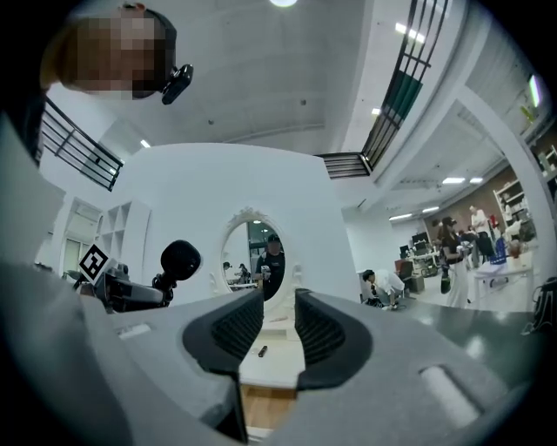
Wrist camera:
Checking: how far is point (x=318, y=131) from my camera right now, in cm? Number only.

444.0

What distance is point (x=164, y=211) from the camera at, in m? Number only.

1.077

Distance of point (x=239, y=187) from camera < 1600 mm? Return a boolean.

True

